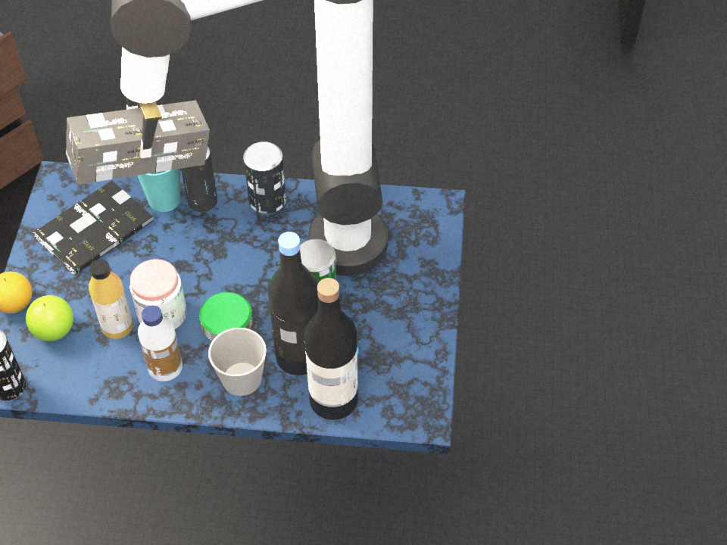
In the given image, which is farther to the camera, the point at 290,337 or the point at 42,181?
the point at 42,181

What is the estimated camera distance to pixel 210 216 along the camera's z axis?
2.100m

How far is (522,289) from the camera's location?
2803mm

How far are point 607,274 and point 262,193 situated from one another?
3.572 feet

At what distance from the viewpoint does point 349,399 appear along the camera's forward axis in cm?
182.5

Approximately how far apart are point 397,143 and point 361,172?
4.060 ft

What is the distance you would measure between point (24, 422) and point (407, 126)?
1.224 metres

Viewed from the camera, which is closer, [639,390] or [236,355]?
[236,355]

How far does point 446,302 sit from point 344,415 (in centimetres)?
27.4

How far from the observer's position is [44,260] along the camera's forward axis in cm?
204.4

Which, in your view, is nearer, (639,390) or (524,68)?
(639,390)

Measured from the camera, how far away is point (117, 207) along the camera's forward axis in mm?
2097

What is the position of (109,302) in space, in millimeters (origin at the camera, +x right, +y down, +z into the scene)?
(-397, 47, 1867)

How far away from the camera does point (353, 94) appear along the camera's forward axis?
1716 millimetres

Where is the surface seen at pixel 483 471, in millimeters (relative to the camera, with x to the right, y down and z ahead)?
(253, 420, 2523)

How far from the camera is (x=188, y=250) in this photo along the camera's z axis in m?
2.054

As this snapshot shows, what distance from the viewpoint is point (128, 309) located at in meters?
1.924
